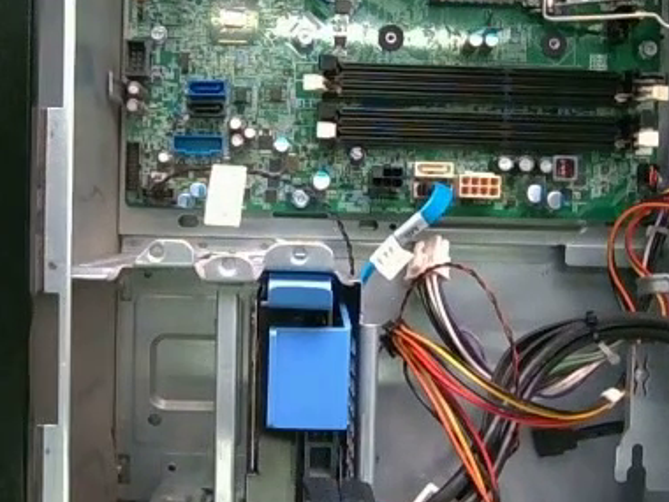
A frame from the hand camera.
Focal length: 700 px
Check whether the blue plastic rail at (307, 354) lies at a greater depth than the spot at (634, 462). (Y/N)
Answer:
N
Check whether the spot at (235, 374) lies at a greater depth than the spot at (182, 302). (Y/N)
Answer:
N
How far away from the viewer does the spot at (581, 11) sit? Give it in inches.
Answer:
12.8 in
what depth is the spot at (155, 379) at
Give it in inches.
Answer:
13.1 in
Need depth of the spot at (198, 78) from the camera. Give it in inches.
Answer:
12.3 in
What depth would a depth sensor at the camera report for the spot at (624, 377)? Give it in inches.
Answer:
11.6 in
